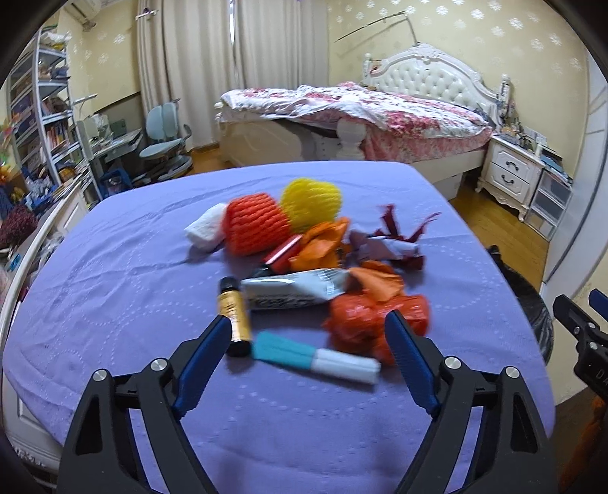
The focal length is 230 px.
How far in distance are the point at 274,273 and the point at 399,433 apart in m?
0.166

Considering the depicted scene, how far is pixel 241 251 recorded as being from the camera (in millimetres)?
221

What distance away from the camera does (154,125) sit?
68.15 inches

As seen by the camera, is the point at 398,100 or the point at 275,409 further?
the point at 398,100

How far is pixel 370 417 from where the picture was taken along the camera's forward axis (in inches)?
4.86

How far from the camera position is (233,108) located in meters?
1.383

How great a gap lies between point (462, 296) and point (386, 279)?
0.085 m

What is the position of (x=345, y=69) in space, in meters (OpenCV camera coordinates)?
(0.589, -2.742, 2.595)

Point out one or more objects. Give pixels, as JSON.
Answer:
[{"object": "gold bottle", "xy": [233, 315]}]

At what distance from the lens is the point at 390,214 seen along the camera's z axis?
0.717 ft

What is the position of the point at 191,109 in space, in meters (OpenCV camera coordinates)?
(-1.321, -1.698, 2.075)

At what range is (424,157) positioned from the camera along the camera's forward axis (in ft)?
3.148

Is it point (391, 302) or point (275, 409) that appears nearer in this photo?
point (275, 409)

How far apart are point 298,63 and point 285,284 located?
3349mm

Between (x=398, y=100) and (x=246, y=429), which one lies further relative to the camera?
(x=398, y=100)

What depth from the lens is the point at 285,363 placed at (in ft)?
0.503

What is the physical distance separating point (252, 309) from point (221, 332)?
9.6 centimetres

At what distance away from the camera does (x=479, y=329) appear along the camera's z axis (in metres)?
0.159
